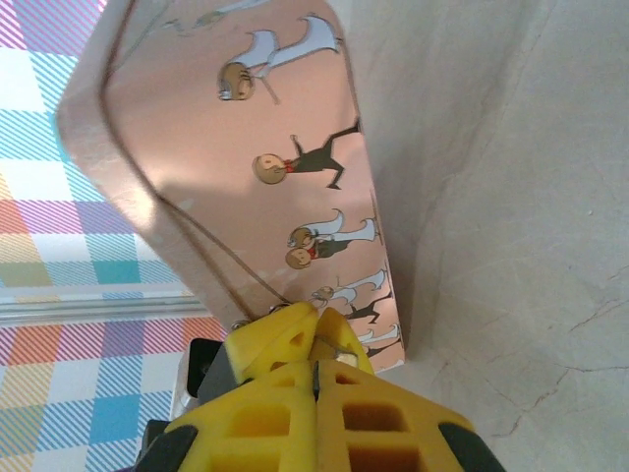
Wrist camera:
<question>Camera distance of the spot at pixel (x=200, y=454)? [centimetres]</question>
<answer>5.7 centimetres.</answer>
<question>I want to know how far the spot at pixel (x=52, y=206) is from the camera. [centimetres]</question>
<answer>66.8 centimetres.</answer>
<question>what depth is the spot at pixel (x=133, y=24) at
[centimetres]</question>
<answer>12.6 centimetres.</answer>
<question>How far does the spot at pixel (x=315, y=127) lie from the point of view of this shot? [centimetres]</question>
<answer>12.1 centimetres.</answer>
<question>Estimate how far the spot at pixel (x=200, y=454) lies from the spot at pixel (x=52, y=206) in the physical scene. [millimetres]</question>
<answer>754 millimetres.</answer>
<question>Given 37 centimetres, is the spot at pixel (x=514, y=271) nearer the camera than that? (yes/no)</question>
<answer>Yes.</answer>
